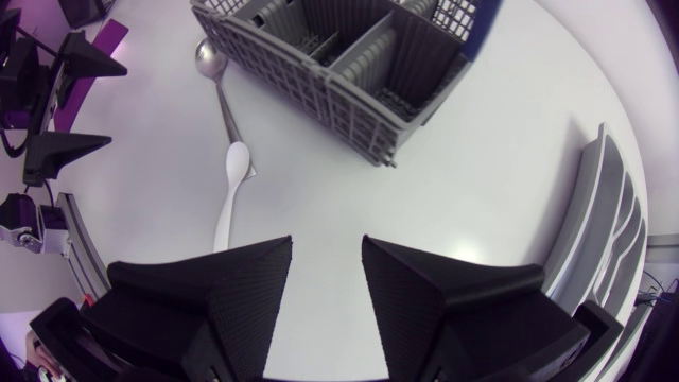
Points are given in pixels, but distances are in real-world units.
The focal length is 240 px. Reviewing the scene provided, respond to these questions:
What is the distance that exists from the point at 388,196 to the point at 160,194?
0.866 ft

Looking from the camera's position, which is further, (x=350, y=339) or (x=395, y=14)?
(x=350, y=339)

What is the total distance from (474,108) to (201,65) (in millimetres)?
329

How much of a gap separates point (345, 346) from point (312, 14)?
1.070 ft

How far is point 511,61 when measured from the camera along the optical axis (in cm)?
23.2

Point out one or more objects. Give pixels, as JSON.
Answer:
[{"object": "organizer", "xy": [599, 222]}]

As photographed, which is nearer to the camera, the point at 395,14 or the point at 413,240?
the point at 395,14

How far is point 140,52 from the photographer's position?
29.4cm

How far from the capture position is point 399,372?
6.9cm

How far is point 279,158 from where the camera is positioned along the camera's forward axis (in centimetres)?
23.6

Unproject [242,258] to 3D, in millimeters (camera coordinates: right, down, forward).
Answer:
(-32, 29, 81)

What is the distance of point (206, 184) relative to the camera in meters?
0.240

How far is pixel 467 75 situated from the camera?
0.765ft

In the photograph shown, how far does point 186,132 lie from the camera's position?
252mm

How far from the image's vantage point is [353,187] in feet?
0.741

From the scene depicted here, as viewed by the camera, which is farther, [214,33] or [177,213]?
[177,213]

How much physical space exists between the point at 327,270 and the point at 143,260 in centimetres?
24.3

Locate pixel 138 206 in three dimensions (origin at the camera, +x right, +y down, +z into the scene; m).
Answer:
(-0.254, 0.037, 0.245)
